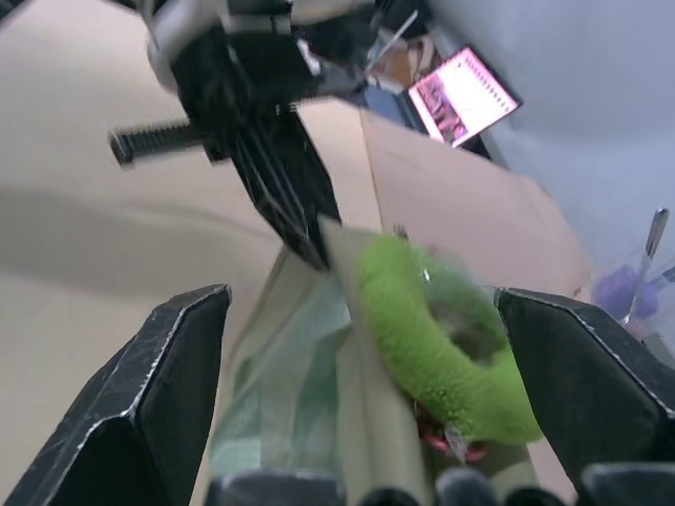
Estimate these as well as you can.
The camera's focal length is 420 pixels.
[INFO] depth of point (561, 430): 0.08 m.
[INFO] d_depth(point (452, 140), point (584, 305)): 0.88 m.
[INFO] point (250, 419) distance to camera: 0.20 m.
